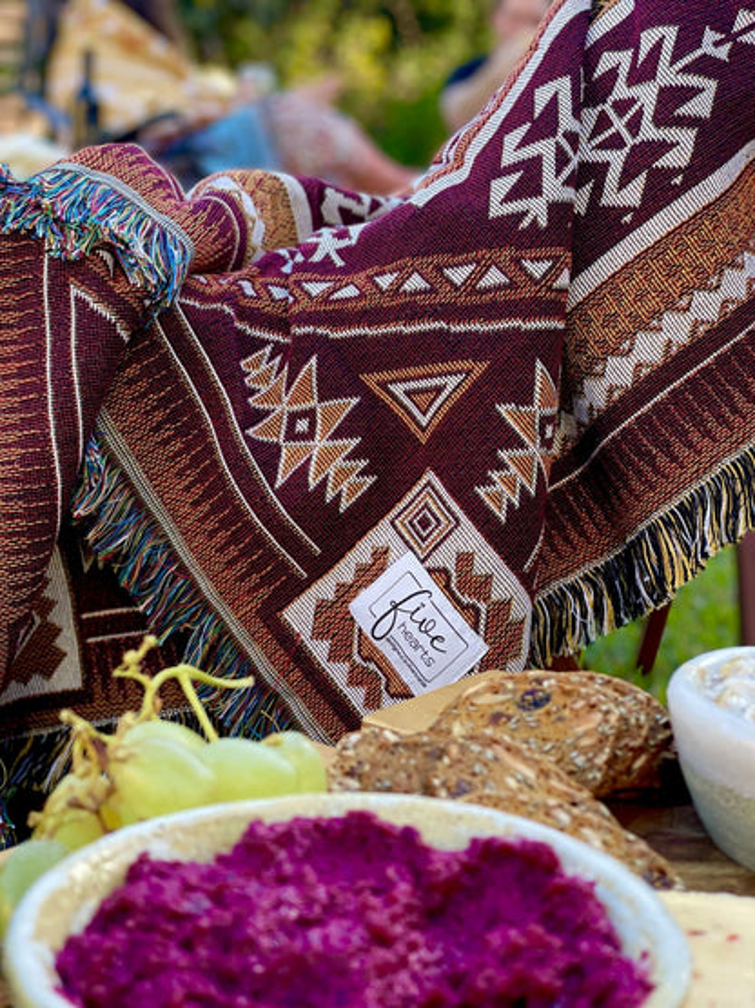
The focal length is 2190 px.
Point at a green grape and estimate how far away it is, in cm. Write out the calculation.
Position in the image: (160, 778)
Edges: (107, 772), (213, 783)
Apparent size = √((213 - 107)² + (783 - 772)²) = 107 px
Real size ≈ 2.9 cm
Distance from the camera = focal length × real size / apparent size = 2190 × 2.9 / 107 = 59.4 cm
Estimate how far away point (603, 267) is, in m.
0.886
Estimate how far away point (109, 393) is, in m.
0.869
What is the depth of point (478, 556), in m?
0.864
